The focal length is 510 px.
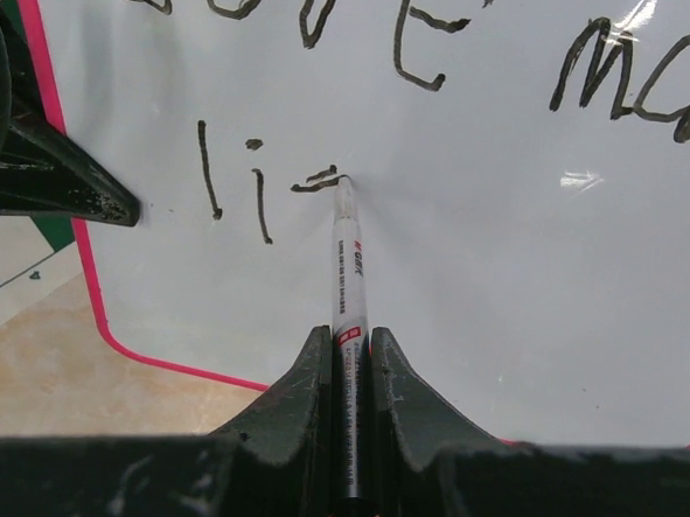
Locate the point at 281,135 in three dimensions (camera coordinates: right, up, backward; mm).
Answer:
(-23, 45, -188)

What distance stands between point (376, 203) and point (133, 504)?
0.577 ft

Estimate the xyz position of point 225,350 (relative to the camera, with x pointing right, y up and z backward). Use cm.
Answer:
(-6.5, -5.1, -28.1)

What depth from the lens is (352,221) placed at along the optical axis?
0.170 meters

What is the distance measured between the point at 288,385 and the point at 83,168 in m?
0.154

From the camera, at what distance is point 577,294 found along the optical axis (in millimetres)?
216

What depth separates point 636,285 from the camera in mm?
208

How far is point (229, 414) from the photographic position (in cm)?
32.1

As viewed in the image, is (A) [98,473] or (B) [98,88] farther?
(B) [98,88]

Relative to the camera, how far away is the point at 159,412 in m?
0.317

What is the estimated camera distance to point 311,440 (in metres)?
0.072

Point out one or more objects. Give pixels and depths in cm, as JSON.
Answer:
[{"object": "whiteboard", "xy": [553, 298], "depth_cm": 22.0}, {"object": "white-barrelled marker", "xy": [348, 264], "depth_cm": 15.5}]

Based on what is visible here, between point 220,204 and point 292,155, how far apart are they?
4.2cm

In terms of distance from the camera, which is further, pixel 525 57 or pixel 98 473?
pixel 525 57

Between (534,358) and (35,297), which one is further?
(35,297)

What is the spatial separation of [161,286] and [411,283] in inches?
4.86

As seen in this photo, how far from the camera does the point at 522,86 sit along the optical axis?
0.532 ft

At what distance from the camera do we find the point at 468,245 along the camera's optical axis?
0.682 feet
